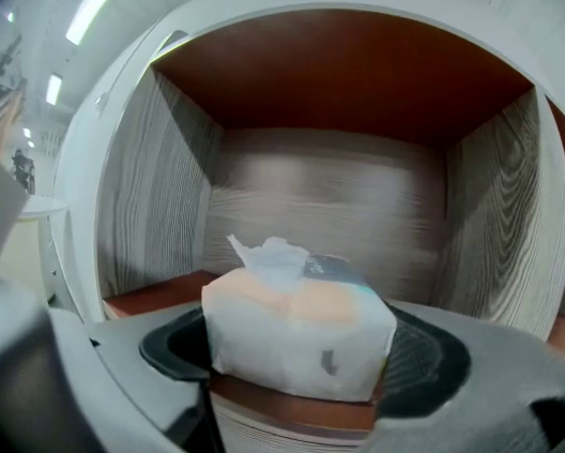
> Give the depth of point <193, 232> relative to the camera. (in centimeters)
19.7 centimeters
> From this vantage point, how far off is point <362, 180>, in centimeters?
16.5 centimeters
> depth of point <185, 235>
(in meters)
0.186 meters
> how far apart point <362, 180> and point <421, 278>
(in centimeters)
13.7 centimeters
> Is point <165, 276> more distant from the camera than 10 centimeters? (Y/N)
Y
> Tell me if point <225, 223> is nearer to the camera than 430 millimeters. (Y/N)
Y
